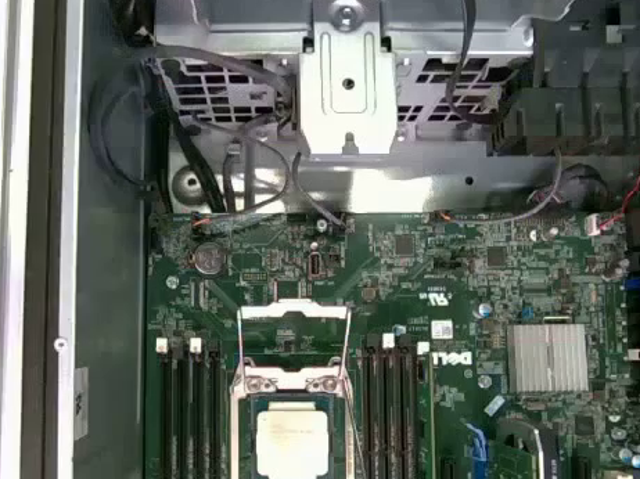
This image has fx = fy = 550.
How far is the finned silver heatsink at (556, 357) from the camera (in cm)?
34.6
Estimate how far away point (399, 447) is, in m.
0.338
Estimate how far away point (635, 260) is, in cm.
34.3
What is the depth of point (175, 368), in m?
0.343
